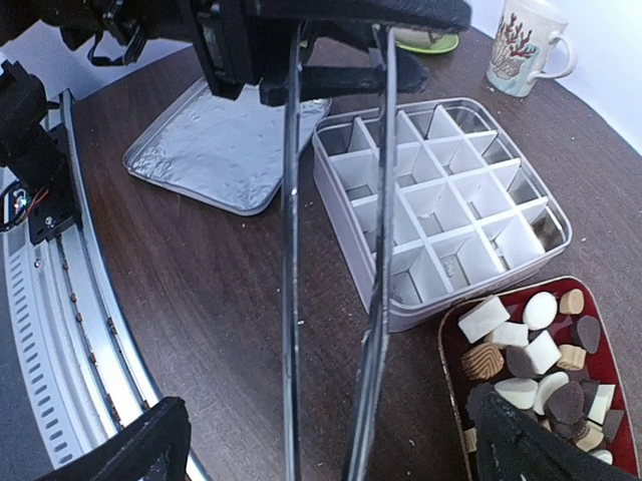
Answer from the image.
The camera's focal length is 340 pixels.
**Question:** Does the left side of the frame lie nearer to the red tray @ [453, 345] than the right side does?
**Answer:** No

**Question:** Which side edge, left or right, could the red tray @ [453, 345] reach with the shorter sideways trip?
**Answer:** Right

